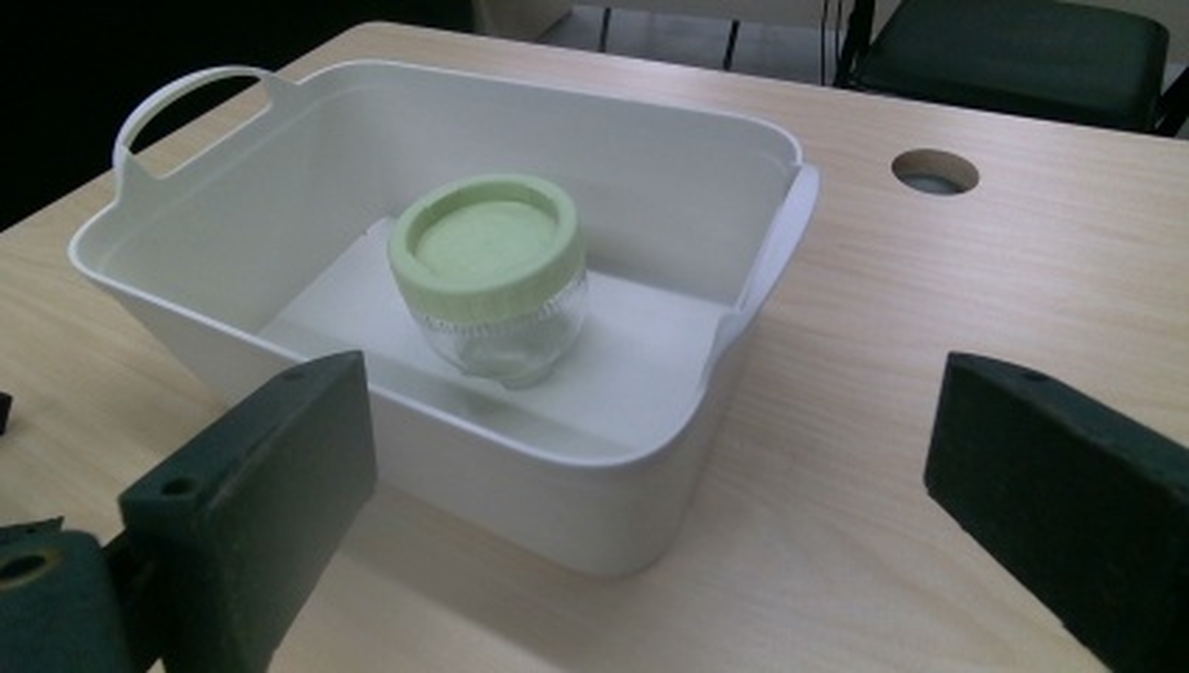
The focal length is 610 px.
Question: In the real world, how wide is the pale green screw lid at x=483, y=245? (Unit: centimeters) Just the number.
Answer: 7.3

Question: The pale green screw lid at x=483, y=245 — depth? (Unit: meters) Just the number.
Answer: 0.253

